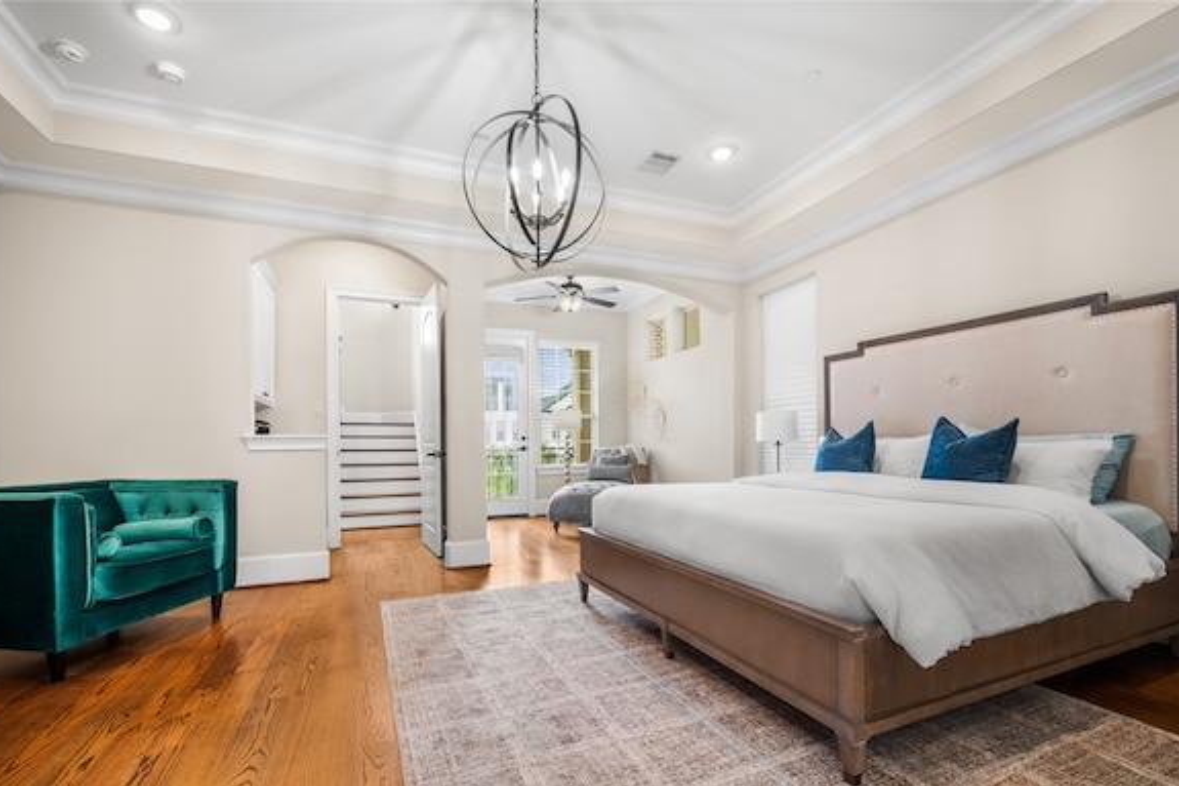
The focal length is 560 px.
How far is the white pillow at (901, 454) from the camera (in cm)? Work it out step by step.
Opposite edges: (875, 456), (925, 456)
Physical span ≈ 29.8 cm
Apparent span = 925 - 875 = 50 px
Depth = focal length * physical span / apparent span = 560 * 29.8 / 50 = 333.8 cm
